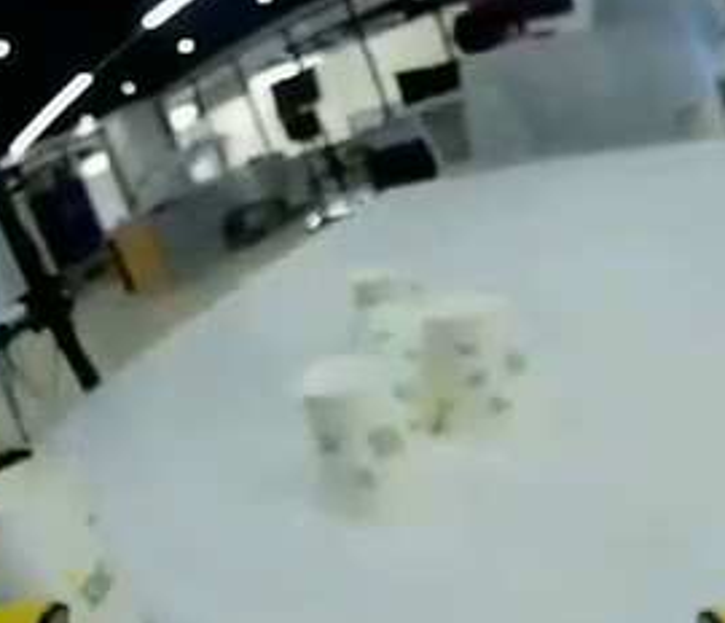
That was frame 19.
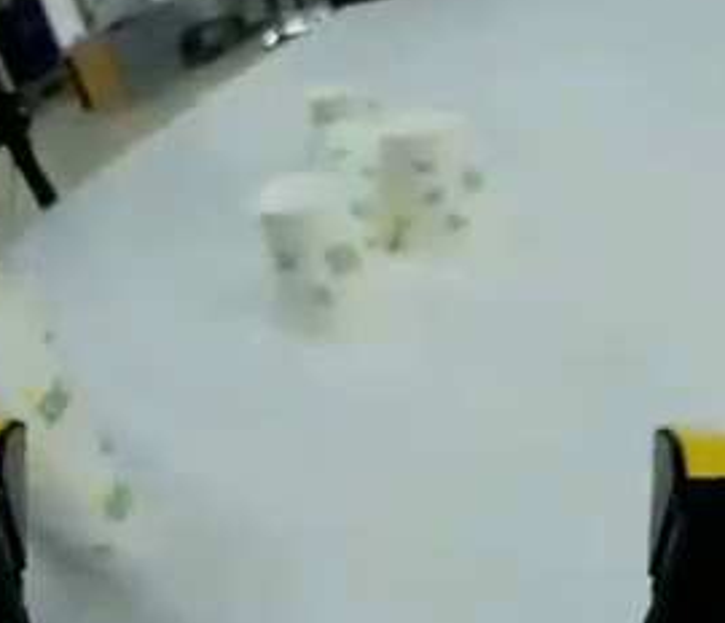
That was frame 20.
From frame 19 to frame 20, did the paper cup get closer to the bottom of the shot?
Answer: no
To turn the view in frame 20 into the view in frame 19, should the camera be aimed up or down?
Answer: up
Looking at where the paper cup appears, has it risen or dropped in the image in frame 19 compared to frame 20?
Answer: dropped
